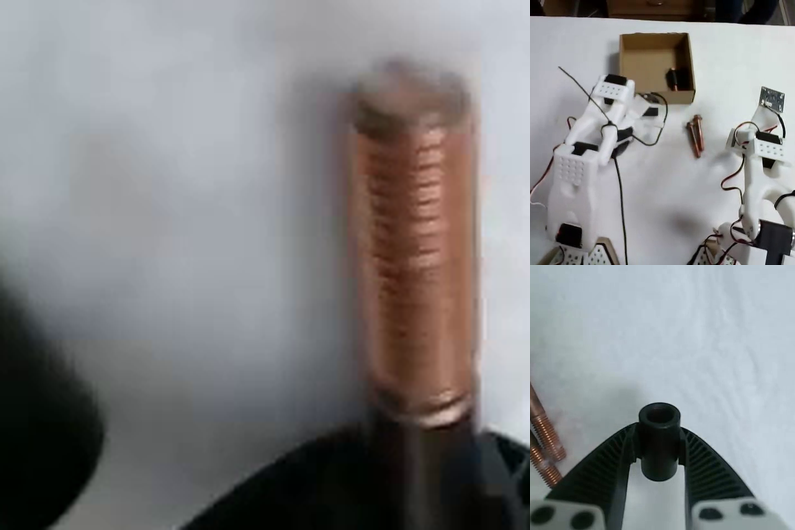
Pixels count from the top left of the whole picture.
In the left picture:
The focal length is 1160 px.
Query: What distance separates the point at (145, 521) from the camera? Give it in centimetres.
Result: The point at (145, 521) sits about 12.0 cm away.
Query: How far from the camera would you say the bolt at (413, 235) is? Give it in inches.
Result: It's about 3.7 in away.
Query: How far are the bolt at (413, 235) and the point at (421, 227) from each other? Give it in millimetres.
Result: I get 1 mm.
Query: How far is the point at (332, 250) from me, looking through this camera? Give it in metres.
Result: Approximately 0.100 m.
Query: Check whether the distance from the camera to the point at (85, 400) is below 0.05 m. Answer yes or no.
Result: No
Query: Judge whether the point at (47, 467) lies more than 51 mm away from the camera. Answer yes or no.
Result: Yes
